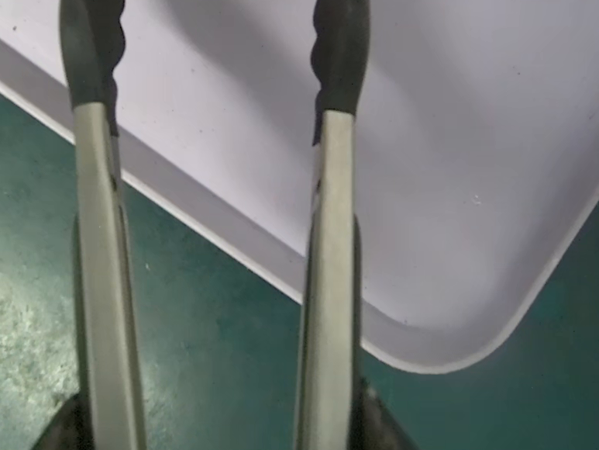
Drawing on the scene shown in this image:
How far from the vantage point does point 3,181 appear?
0.526ft

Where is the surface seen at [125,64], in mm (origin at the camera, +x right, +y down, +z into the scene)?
(-57, -49, 160)

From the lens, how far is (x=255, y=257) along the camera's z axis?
175 millimetres

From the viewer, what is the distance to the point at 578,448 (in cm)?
22.9

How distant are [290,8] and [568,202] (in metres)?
0.12

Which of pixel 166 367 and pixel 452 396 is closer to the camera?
pixel 166 367

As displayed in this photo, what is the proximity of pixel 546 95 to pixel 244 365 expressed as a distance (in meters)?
0.14

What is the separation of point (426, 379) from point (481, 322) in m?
0.03

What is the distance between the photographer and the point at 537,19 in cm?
19.0

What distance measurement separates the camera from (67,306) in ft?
0.57

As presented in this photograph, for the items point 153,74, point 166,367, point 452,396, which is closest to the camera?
point 153,74

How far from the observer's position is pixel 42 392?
17.8cm

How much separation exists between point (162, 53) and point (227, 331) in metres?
0.09

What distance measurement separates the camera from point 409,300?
0.657 feet

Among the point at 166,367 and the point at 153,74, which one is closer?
the point at 153,74

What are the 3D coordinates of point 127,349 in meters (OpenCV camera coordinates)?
(-0.027, 0.018, 0.082)

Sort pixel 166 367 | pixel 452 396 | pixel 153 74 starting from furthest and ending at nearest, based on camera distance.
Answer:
pixel 452 396
pixel 166 367
pixel 153 74

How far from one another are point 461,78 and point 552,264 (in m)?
0.07

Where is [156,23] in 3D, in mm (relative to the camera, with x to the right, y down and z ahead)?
(-47, -62, 160)

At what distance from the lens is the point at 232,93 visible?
0.17m

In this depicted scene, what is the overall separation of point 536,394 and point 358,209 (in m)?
0.10

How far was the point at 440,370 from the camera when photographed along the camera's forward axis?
0.650 ft
